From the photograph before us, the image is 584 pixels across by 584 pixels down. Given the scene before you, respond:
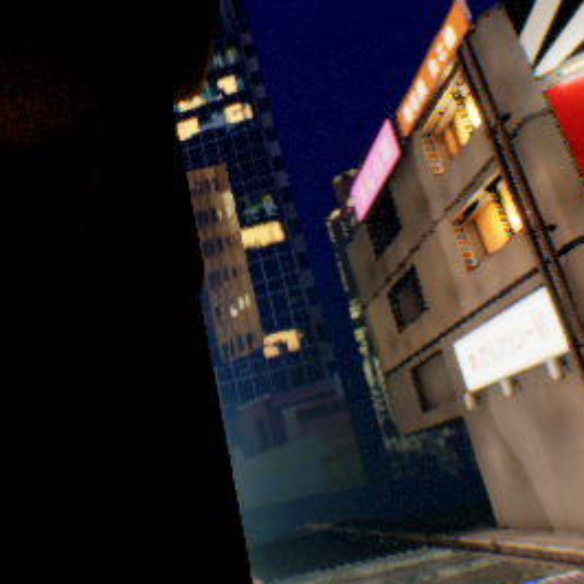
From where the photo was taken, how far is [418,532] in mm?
25934

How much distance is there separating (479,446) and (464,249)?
20.2 ft

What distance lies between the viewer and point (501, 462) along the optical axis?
21.9 m

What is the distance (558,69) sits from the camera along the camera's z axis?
16.1 meters

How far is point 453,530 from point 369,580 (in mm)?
6751

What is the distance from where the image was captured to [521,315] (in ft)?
59.9

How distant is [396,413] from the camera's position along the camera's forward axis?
30734 millimetres

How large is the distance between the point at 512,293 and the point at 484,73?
5.62 m

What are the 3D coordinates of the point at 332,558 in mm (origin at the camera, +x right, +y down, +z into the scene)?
(1156, 8531, 25109)

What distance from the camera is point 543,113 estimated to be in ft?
53.4

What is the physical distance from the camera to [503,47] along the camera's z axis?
16842 mm

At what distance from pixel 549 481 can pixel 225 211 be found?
33.0 m

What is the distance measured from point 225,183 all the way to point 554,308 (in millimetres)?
34877

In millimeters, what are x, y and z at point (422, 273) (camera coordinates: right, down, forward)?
(4278, -845, 24533)

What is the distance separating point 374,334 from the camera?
103 ft

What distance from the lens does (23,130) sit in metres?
7.57

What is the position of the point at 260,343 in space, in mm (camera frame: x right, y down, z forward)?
(-2240, 2934, 45955)

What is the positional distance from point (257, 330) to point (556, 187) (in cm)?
3149
